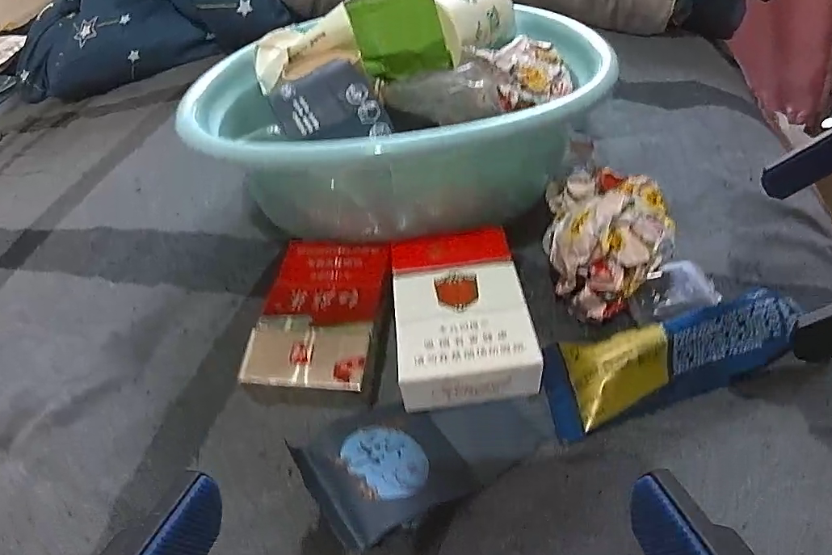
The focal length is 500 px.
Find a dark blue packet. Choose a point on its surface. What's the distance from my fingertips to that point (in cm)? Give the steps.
Where the fingertips would meet: pixel (420, 457), depth ≈ 13.1 cm
Dark blue packet: pixel (387, 473), depth ≈ 18.3 cm
Forward = object depth - fingertip depth = 18.3 - 13.1 = 5.2 cm
Right of the fingertips ≈ -1.3 cm
Down from the fingertips ≈ 2.0 cm
Straight-line distance = √(forward² + right² + down²) = √(5.2² + (-1.3)² + 2.0²) = 5.7 cm
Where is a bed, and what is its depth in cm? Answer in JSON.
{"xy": [27, 340], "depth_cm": 26.6}
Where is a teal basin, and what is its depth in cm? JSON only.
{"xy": [399, 162], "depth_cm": 19.6}
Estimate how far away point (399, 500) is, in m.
0.176
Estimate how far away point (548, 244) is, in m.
0.241
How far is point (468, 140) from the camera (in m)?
0.187
